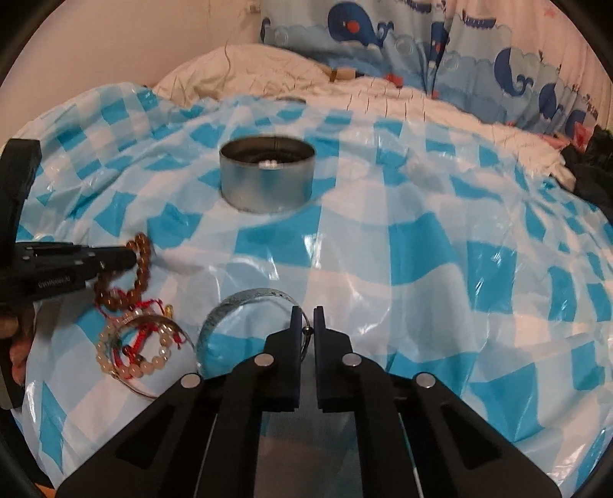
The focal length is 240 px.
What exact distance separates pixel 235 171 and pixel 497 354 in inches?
10.05

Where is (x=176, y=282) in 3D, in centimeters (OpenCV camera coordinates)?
(-9.6, 1.9, 15.4)

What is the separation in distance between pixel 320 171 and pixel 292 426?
0.270m

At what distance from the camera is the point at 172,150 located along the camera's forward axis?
290mm

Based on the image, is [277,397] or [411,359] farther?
[411,359]

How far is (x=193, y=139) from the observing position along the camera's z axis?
316 mm

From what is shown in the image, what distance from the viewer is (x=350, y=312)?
0.141 metres

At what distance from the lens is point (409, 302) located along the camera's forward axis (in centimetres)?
13.6

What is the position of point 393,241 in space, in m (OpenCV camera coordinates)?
(0.064, -0.012, 0.169)

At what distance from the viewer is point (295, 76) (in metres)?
0.728

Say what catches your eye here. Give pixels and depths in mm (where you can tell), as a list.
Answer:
- thin silver bangle (245, 299)
- metal tin (267, 174): 191 mm

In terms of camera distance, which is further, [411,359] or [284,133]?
[284,133]

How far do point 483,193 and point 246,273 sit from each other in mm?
240

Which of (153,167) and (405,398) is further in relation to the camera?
(153,167)

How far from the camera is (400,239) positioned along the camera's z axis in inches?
6.63

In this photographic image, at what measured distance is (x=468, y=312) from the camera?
9.9 centimetres

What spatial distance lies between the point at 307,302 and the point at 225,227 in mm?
98

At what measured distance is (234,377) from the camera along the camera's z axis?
68 millimetres
